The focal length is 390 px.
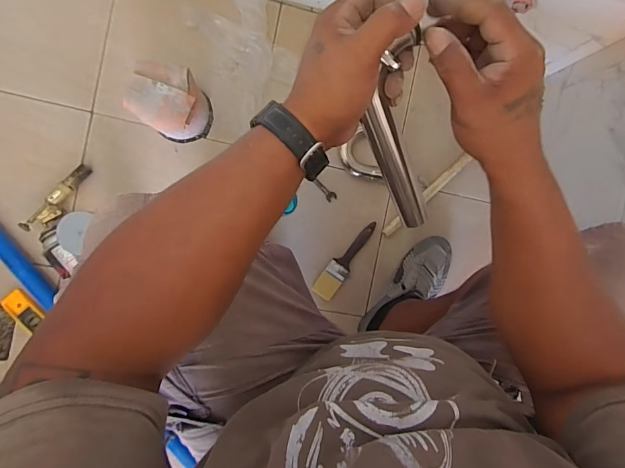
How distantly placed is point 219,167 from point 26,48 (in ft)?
2.408

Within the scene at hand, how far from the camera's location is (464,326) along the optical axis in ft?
1.733

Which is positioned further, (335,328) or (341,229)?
(341,229)

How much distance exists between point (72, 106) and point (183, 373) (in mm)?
646

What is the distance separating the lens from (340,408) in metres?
0.306

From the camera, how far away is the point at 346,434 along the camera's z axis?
0.302 metres

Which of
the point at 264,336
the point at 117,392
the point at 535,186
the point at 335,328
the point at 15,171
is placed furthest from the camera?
the point at 15,171

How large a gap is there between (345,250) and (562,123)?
1.687 ft

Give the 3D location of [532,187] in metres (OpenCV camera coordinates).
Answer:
(0.173, -0.037, 0.296)

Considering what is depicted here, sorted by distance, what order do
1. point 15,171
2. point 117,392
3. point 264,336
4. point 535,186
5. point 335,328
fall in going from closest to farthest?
1. point 117,392
2. point 535,186
3. point 264,336
4. point 335,328
5. point 15,171

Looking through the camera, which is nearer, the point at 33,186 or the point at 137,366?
the point at 137,366

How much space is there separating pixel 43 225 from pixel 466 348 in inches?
29.74

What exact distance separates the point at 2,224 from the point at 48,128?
0.629 feet

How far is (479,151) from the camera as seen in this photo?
11.75 inches

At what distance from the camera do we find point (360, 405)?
30.7 cm

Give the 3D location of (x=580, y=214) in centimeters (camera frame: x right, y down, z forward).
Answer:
(48.0, -3.4, 66.6)

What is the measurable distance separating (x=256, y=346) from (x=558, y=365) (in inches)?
11.09

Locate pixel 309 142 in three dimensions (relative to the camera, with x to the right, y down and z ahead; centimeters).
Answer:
(-0.2, -6.8, 29.6)

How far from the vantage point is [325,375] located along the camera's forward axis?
0.348m

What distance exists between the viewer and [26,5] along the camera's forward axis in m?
0.778

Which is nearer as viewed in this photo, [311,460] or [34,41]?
[311,460]

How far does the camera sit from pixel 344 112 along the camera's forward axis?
289 millimetres

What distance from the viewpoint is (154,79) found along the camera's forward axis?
642mm
